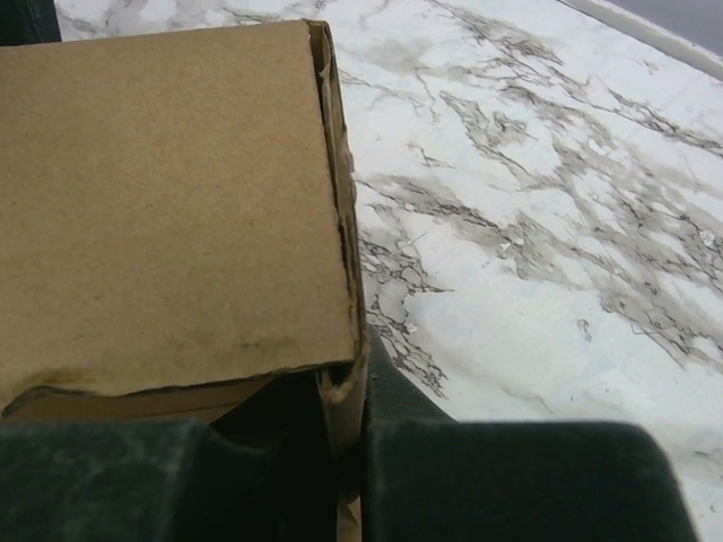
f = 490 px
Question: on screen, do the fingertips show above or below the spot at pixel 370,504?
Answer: Above.

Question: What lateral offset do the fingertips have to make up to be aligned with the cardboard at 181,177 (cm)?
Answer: Left by 3.0cm.

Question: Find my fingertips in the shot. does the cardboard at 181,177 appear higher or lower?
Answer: Higher.

